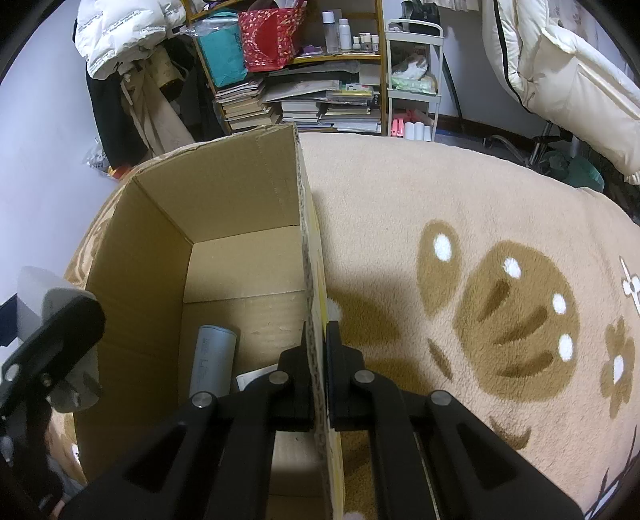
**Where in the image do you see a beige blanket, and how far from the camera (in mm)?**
[459, 208], 233 mm

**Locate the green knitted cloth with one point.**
Not in frame.

